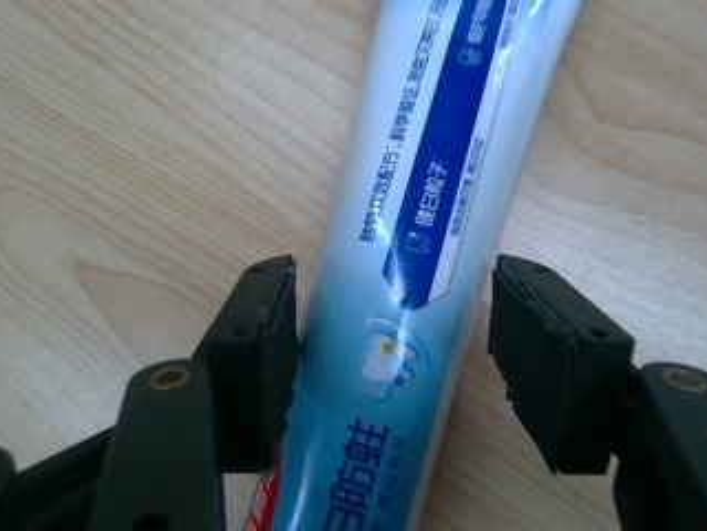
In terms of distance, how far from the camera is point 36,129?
0.158 m

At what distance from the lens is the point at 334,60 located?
0.477 ft

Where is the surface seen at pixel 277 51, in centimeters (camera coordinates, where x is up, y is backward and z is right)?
(6.6, -14.9, -2.4)

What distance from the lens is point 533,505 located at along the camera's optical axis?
12.1cm

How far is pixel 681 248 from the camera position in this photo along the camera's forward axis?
0.407ft

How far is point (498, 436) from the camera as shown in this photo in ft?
0.408

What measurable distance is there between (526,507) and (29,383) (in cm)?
14.7

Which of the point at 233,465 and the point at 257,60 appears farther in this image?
the point at 257,60

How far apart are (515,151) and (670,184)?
0.203 feet

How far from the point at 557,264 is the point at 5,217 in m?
0.171

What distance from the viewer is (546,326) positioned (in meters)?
0.075

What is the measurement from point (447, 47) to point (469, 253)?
0.048 metres

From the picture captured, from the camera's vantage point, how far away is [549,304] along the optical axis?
0.254 ft

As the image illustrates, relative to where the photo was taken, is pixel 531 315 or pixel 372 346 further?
pixel 372 346

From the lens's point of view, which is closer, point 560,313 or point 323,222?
point 560,313

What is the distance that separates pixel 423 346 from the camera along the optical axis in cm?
10.5

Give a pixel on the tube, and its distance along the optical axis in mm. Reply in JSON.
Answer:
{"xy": [438, 167], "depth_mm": 106}

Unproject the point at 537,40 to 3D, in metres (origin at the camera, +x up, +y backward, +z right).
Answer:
(0.044, -0.094, 0.036)
